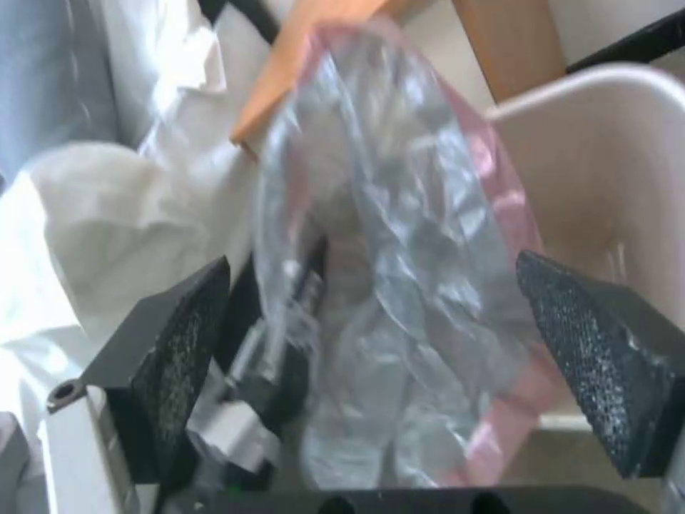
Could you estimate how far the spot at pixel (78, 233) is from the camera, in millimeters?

284mm.

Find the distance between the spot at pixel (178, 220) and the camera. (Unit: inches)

14.9in.

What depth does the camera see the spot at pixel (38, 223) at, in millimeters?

267mm.

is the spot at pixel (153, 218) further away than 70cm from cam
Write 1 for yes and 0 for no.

0

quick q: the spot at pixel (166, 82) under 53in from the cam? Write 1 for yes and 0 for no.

1

